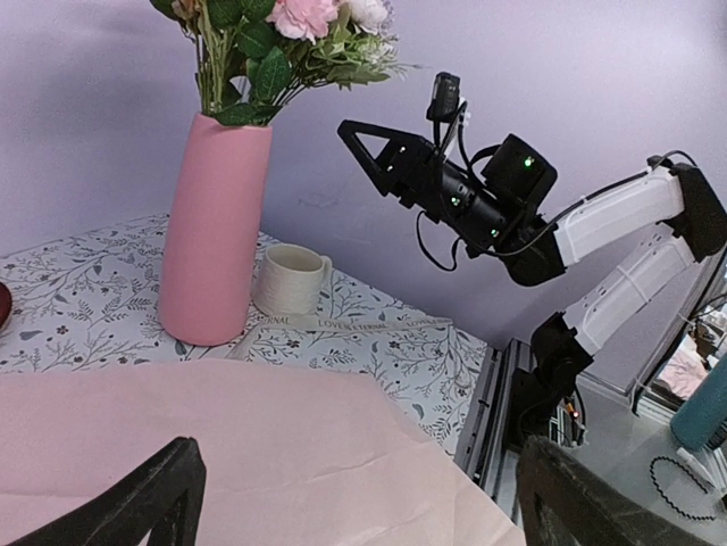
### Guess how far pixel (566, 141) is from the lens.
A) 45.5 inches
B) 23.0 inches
B

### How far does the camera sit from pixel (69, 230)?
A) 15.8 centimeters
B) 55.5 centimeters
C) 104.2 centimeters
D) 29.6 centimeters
B

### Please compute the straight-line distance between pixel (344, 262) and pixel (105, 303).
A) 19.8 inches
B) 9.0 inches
A

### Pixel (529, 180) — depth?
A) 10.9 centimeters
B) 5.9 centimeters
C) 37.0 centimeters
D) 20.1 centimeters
C

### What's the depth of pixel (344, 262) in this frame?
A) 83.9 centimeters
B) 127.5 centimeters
A

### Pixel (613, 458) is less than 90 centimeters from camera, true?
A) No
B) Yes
B

